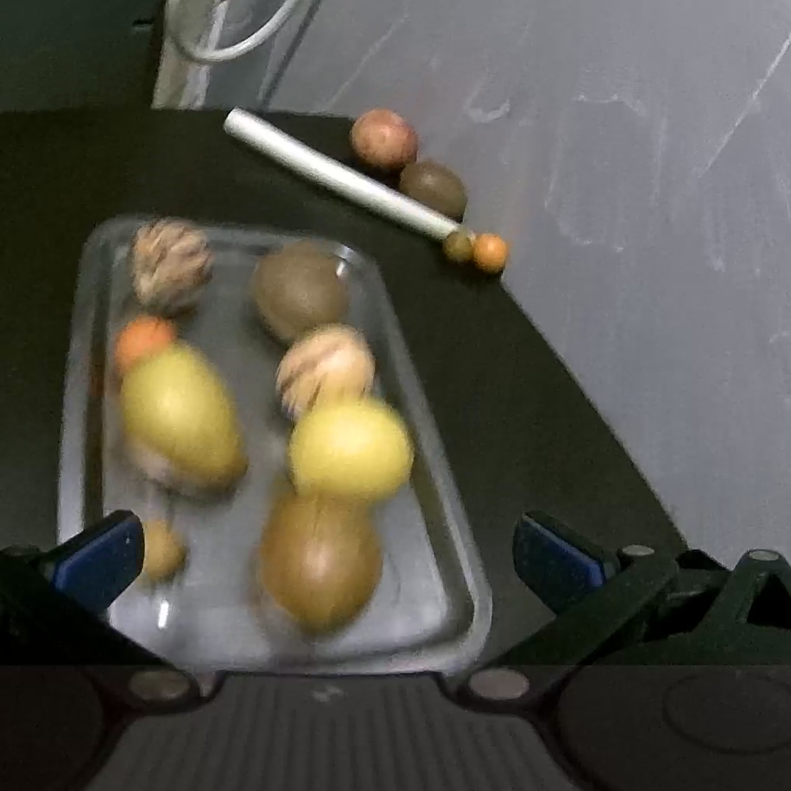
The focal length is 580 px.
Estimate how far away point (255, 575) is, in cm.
26.2
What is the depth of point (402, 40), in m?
0.539
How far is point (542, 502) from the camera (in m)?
0.350
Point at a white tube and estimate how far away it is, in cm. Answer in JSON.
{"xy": [340, 175], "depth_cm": 48.1}
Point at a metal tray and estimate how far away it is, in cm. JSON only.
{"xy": [235, 537], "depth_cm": 27.1}
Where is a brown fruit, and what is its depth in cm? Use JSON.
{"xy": [298, 290], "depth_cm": 33.9}
